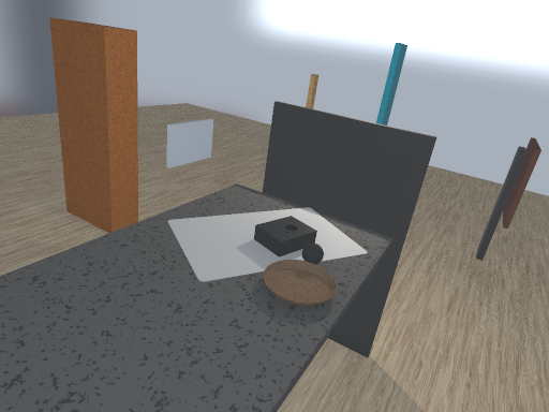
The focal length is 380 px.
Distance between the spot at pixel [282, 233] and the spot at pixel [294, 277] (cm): 15
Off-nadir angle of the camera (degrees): 67
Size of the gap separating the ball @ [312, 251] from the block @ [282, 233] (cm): 4
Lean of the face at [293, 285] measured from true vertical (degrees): 90
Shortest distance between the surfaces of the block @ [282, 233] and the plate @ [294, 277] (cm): 5
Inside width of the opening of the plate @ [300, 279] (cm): 17
